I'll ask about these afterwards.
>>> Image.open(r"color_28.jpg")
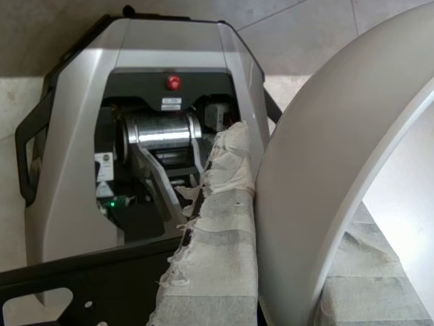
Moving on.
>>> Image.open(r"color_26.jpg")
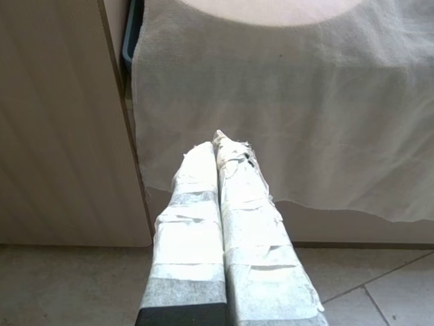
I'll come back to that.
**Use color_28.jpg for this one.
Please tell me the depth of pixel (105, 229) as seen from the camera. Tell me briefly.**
Looks like 0.920 meters.

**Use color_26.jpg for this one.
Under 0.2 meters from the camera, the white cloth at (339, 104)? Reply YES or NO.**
NO.

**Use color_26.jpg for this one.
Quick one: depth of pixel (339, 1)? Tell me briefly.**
Estimated at 0.359 meters.

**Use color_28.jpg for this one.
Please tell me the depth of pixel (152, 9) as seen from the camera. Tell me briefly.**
I'd say 1.076 meters.

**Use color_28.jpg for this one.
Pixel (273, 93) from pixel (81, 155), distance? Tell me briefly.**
Best guess: 0.648 meters.

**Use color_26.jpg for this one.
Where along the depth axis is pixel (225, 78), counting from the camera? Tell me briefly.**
Around 0.360 meters.

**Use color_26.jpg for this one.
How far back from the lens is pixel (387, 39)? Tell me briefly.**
About 0.364 meters from the camera.

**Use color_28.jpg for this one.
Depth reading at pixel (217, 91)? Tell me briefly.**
Estimated at 0.943 meters.

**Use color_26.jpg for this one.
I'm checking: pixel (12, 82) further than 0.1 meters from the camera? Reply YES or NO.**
YES.

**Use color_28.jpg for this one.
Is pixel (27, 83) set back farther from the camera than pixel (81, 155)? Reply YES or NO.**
YES.

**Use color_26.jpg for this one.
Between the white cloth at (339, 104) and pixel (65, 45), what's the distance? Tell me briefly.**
I'd say 0.257 meters.

